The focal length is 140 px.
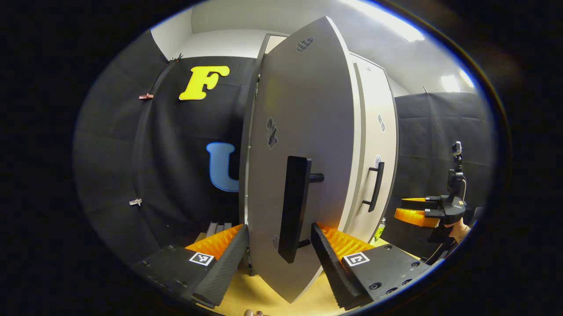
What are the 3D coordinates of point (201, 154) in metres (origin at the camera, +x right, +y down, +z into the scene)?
(-0.367, -0.029, 0.577)

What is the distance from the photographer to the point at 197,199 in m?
0.576

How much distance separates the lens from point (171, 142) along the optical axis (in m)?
0.522

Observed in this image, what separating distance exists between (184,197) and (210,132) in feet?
1.263

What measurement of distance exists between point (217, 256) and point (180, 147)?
65.1 cm

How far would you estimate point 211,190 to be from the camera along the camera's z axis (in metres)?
0.599

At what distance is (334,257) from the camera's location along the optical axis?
6.9 centimetres

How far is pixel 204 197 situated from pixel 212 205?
6.1cm

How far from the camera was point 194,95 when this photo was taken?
0.546 meters

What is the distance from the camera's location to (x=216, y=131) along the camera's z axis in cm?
59.5

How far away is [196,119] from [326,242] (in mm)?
706

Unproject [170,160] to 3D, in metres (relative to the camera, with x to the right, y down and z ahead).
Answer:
(-0.525, 0.003, 0.524)

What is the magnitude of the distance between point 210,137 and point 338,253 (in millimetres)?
660

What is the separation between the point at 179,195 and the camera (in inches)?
21.31

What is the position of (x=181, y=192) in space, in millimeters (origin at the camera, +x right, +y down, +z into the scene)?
(-481, 183, 546)

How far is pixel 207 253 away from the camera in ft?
0.232

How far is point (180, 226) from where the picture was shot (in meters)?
0.535
